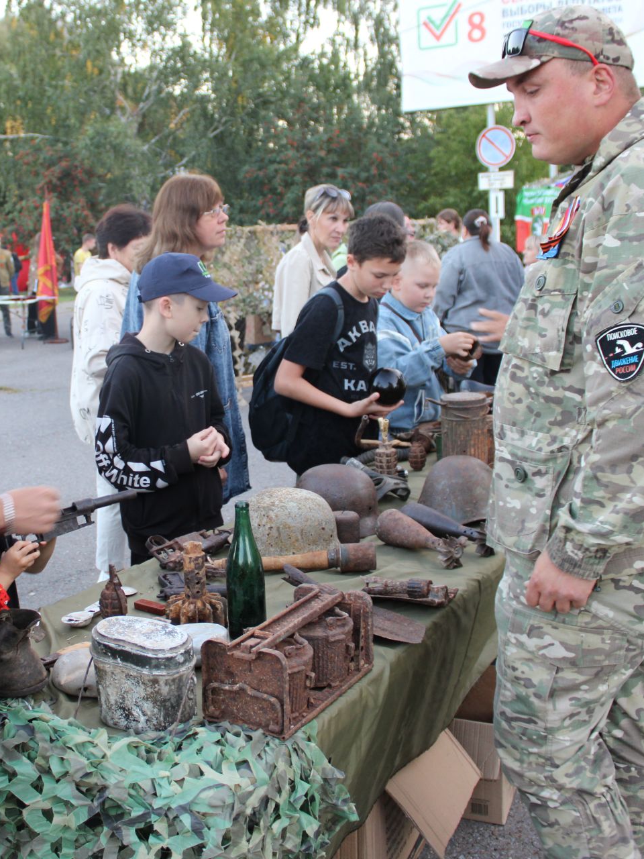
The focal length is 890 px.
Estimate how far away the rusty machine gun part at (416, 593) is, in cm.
250.6
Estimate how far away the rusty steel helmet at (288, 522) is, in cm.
280.7
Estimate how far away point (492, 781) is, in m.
3.01
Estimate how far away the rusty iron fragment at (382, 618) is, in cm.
236.9
